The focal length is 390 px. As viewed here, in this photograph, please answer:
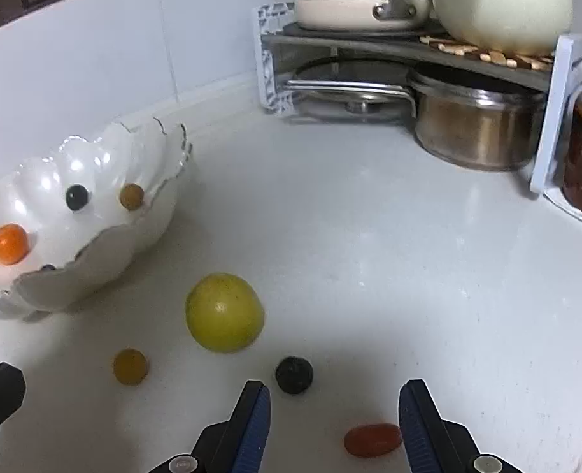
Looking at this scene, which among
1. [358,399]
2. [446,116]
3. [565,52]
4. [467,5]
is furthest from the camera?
[446,116]

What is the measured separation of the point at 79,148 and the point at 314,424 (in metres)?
0.42

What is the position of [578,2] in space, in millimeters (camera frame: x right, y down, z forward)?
(334, -306, 320)

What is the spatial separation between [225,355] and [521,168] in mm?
381

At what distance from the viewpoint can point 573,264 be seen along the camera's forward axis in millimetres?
266

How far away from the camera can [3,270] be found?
13.04 inches

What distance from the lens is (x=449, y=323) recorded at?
0.779ft

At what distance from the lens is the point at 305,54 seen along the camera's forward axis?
569 millimetres

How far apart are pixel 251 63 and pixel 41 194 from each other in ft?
1.20

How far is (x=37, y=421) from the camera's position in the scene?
0.676ft

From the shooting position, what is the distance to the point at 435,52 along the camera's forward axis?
338 millimetres

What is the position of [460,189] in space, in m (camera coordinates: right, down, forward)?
(0.168, -0.050, 0.367)

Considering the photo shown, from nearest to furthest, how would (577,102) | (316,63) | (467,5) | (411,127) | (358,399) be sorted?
(358,399), (577,102), (467,5), (411,127), (316,63)

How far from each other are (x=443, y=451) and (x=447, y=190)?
0.34 metres

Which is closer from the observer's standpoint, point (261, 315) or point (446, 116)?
point (261, 315)

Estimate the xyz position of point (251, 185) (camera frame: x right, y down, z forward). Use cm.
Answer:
(-4.1, -5.4, 40.9)

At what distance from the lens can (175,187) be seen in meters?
0.30

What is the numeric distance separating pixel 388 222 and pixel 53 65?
449mm

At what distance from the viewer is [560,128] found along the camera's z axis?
29.1cm

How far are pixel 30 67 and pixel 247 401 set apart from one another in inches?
19.61

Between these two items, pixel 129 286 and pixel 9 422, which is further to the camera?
pixel 129 286

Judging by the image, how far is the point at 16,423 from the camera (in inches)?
8.06
